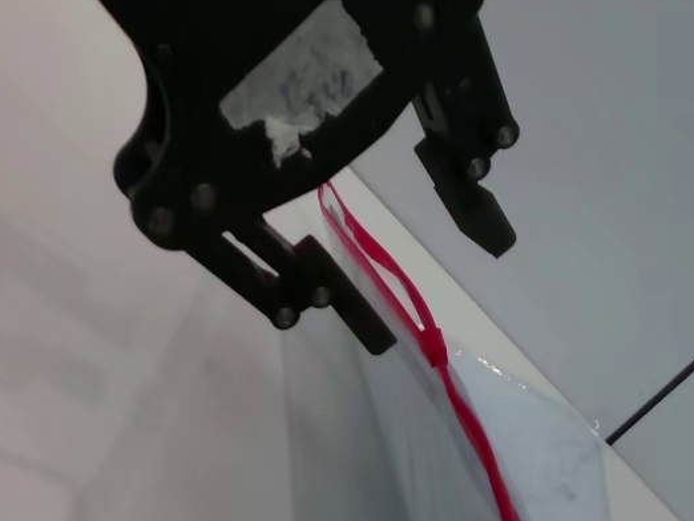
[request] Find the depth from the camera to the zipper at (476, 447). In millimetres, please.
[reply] approximately 414 millimetres
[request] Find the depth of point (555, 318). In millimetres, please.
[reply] approximately 478 millimetres
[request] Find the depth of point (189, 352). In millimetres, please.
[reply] approximately 364 millimetres
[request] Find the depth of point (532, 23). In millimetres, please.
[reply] approximately 449 millimetres
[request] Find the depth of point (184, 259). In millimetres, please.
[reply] approximately 409 millimetres
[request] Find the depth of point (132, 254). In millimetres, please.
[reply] approximately 393 millimetres
